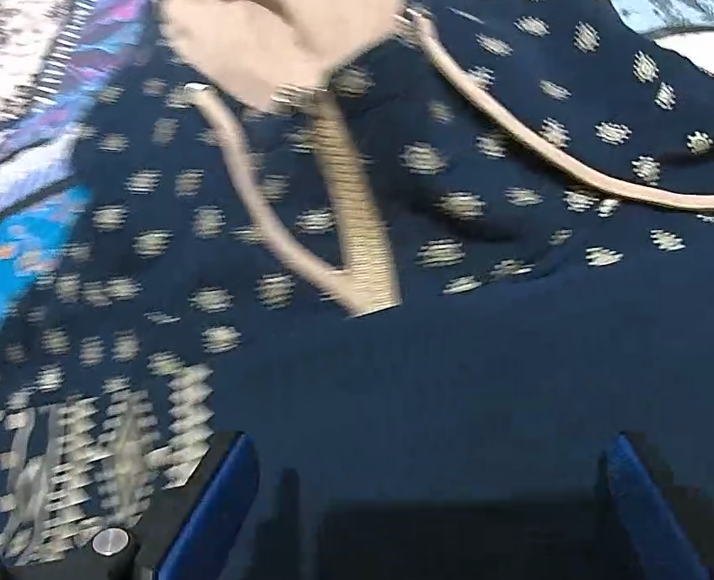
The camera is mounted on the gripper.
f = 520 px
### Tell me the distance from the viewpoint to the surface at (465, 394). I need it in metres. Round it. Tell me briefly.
Roughly 0.15 meters from the viewpoint.

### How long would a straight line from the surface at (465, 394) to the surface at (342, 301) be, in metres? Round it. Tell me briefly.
They're about 0.05 meters apart.

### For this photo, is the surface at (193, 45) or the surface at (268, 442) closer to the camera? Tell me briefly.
It's the surface at (268, 442).

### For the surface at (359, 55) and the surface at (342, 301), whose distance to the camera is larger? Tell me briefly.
That's the surface at (342, 301).

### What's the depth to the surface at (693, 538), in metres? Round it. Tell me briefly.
Looks like 0.06 meters.

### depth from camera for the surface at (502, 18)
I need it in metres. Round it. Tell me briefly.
It's about 0.19 meters away.

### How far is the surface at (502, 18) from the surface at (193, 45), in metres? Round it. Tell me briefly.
~0.14 meters

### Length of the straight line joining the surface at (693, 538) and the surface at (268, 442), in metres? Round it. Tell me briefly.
Best guess: 0.13 meters.

